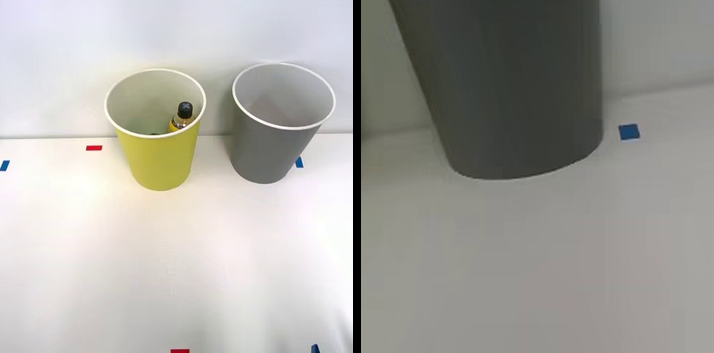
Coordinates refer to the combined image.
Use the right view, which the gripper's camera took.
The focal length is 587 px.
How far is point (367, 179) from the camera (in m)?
0.577
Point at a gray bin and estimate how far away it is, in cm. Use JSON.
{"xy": [507, 20], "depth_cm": 45.2}
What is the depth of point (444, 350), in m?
0.337
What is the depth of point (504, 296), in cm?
37.3
